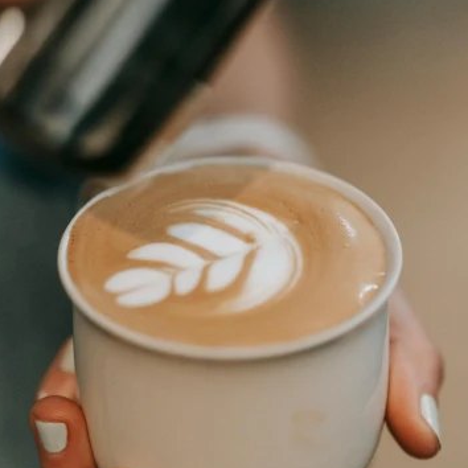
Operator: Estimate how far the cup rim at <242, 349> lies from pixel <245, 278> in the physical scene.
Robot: Approximately 4.0cm.
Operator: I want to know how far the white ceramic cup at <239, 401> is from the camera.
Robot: 34.8cm, roughly.
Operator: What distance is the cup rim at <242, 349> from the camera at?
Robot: Estimated at 34.1cm.
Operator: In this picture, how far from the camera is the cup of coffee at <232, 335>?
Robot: I'd estimate 35.7cm.
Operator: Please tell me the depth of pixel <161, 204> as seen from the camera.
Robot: The depth is 40.9cm.
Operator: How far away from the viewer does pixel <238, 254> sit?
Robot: It's about 38.8cm away.
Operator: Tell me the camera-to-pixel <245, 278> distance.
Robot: Around 37.8cm.
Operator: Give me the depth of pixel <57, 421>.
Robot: Pixel <57, 421> sits about 40.2cm away.
